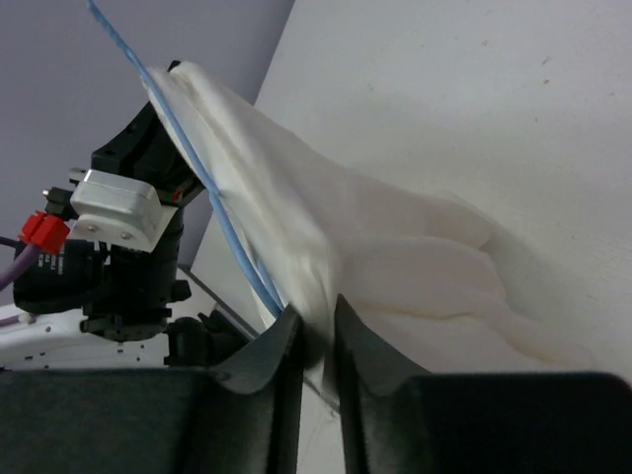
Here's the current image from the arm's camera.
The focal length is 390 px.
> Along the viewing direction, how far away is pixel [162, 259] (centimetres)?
approx. 34.0 cm
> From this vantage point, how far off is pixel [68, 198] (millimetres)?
approx. 246 mm
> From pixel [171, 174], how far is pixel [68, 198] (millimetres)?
approx. 70 mm
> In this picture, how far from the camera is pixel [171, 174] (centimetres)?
approx. 29.1 cm
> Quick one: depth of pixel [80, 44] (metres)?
approx. 0.644 m
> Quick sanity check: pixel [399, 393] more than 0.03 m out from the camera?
yes
